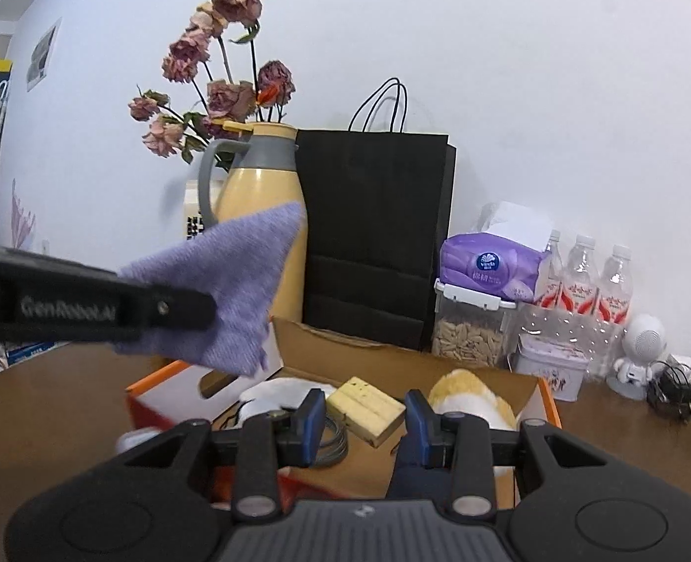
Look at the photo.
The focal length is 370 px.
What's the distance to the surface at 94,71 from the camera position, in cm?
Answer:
roughly 92.2 centimetres
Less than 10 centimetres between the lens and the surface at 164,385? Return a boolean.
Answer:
false
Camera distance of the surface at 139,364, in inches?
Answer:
roughly 16.6 inches
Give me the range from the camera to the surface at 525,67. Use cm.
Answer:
roughly 48.6 centimetres
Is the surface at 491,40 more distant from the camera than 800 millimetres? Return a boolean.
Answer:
false
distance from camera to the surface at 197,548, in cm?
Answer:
roughly 4.1 centimetres
